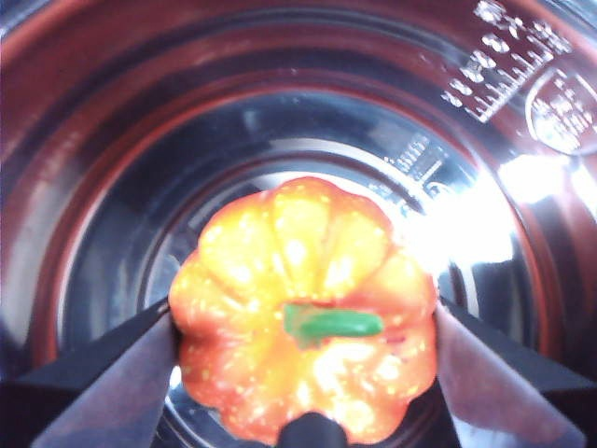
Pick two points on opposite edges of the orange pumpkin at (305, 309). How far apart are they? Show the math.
Physical size ~ 7.3 cm
Edge pixels: (172, 311), (433, 309)
Apparent size = sqrt((433 - 172)**2 + (311 - 309)**2) = 261 px
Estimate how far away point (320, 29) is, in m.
0.144
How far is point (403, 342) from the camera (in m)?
0.116
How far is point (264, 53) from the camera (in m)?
0.153
